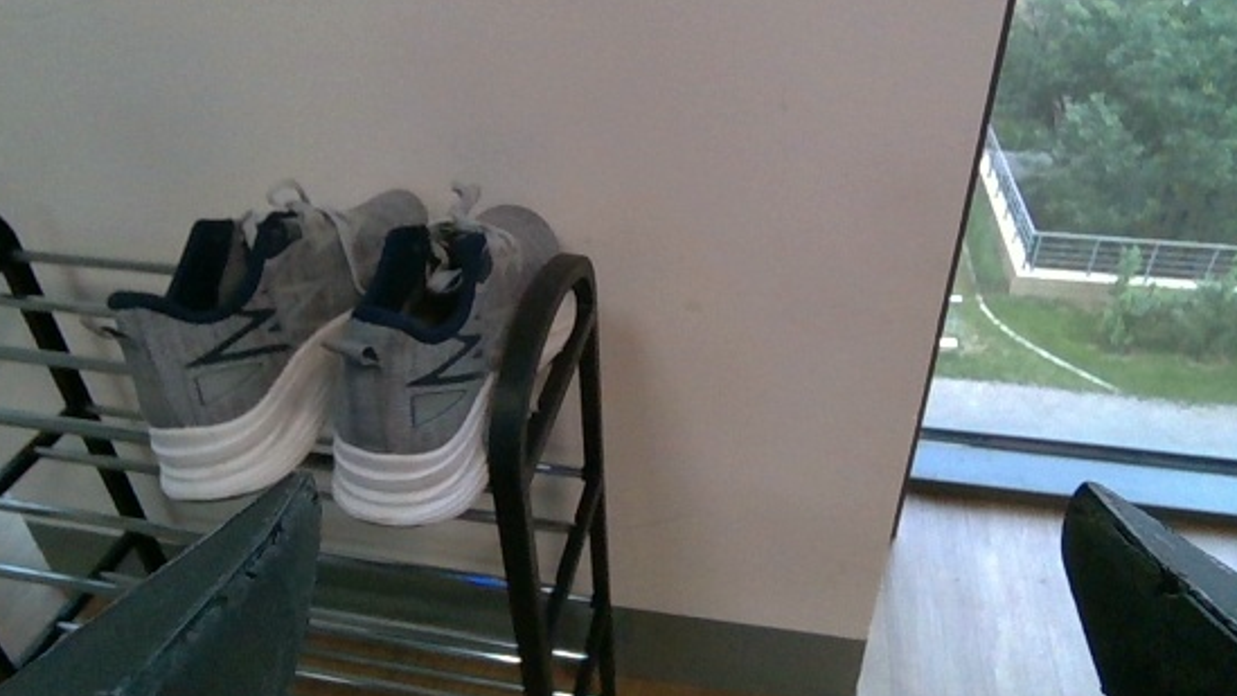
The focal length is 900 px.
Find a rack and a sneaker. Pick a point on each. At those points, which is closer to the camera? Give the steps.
Rack: pixel (451, 685), depth ≈ 93.8 cm
Sneaker: pixel (230, 366), depth ≈ 41.1 cm
Comparison: 41.1 < 93.8
Answer: sneaker
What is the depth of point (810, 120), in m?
0.569
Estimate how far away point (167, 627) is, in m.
0.072
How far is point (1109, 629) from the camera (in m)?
0.091
